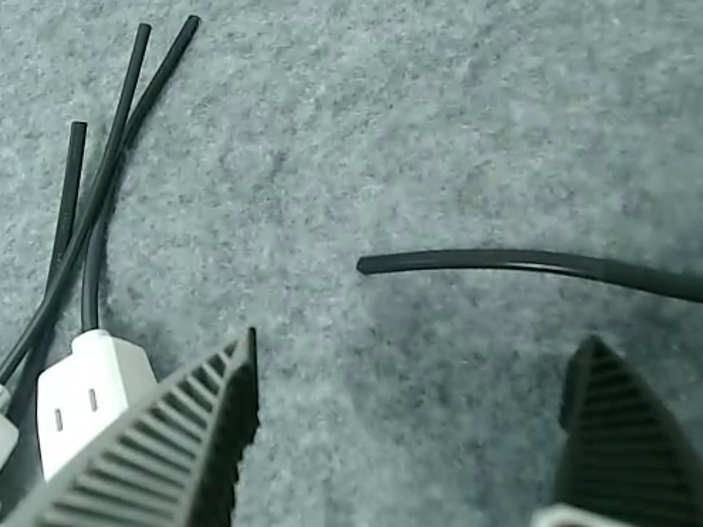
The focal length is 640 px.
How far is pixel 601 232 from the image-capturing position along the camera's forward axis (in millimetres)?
154

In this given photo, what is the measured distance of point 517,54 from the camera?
6.95 inches

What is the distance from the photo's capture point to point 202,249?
0.626ft

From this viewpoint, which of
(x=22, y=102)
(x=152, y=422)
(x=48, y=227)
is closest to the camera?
(x=152, y=422)

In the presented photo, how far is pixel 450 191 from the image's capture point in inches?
6.70

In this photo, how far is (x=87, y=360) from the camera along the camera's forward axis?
0.17 m

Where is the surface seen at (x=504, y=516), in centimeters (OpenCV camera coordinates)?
(3.3, 5.4, 14.2)

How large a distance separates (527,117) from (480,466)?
0.09 m

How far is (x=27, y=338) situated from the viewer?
0.632 feet

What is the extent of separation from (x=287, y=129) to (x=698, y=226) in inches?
4.44

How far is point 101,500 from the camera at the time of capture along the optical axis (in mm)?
83

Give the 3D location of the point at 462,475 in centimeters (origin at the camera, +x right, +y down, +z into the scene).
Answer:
(2.5, 4.7, 14.8)

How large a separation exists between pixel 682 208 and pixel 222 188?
125 mm

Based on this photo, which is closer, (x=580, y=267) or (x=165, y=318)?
(x=580, y=267)

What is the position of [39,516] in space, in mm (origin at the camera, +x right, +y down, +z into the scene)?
(-39, 31, 79)

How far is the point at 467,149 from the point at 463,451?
0.08 m

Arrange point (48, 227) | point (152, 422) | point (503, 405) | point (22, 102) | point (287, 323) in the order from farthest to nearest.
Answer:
point (22, 102) > point (48, 227) > point (287, 323) > point (503, 405) > point (152, 422)

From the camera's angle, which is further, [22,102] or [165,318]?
[22,102]

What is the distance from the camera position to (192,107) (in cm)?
21.0

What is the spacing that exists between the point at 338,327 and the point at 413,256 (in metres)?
0.03

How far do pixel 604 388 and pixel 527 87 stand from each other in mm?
94

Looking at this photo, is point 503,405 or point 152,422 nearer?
point 152,422

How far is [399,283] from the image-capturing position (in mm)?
167
